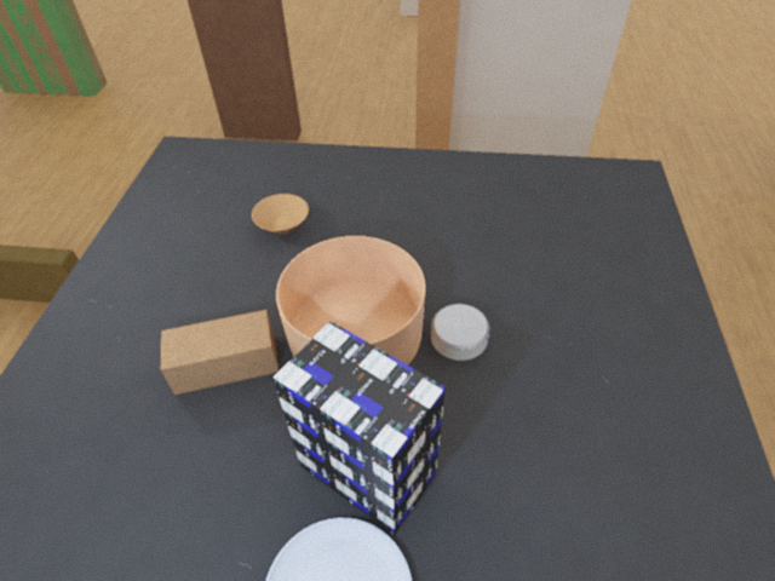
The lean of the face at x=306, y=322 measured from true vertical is 90°.
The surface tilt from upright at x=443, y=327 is 90°.
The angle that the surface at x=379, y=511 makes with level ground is 90°.
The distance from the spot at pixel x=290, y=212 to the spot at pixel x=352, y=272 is 211 mm.
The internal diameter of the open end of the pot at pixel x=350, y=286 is 204 mm.
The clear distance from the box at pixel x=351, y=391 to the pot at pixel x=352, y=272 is 40 mm.
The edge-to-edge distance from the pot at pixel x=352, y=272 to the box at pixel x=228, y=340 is 20 mm.
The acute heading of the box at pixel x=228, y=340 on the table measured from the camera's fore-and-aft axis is 77°.
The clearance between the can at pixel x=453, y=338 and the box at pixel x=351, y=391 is 158 mm.
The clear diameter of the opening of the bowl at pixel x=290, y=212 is 98 mm.
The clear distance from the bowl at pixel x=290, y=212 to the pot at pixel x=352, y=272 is 129 mm.
